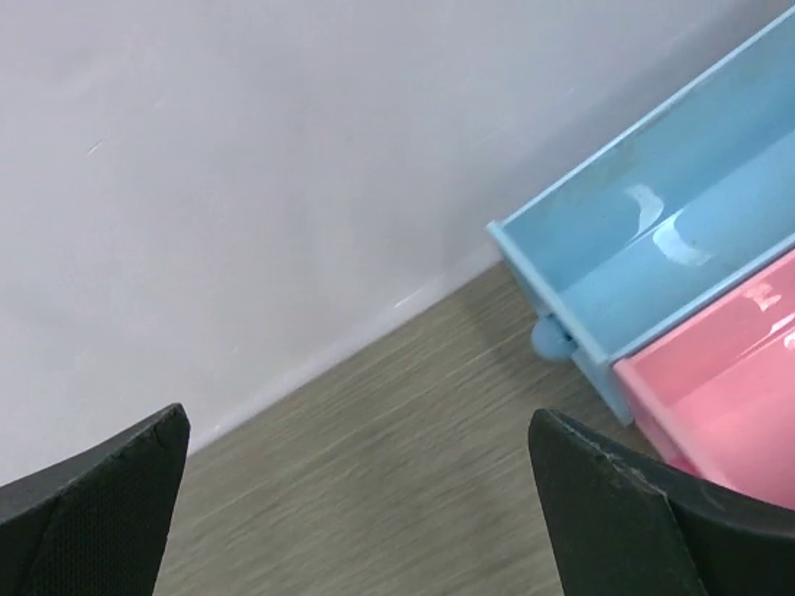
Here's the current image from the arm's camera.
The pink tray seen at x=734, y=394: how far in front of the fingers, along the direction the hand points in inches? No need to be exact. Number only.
2

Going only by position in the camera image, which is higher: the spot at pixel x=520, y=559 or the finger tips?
the finger tips

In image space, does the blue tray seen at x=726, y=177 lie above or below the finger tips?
above

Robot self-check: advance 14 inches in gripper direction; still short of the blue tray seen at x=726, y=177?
no

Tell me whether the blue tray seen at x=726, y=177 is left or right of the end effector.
right

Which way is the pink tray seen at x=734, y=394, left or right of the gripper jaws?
right

